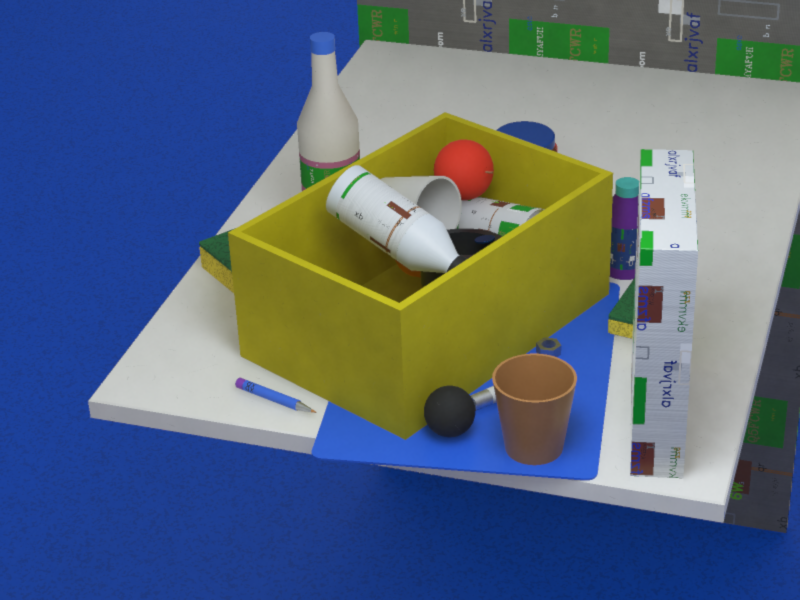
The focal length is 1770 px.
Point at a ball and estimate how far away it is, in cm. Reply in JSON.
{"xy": [449, 411], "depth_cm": 191.4}
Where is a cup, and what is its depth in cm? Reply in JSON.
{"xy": [534, 421], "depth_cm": 185.9}
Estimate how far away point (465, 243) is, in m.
2.107
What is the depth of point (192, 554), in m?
3.125
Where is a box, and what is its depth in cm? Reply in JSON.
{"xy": [663, 312], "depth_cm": 176.9}
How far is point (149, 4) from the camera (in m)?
5.196
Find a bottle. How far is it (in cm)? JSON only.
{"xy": [624, 229], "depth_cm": 217.4}
